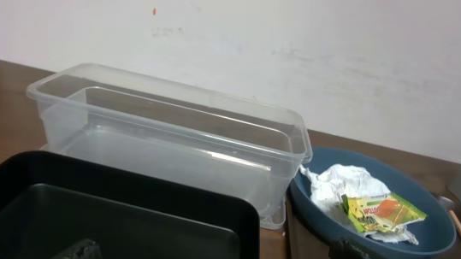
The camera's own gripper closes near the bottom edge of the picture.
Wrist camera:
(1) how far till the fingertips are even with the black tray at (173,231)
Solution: About 164 mm.
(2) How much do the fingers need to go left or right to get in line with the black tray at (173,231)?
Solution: 44 mm to the left.
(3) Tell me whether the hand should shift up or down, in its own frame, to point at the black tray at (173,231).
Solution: Down.
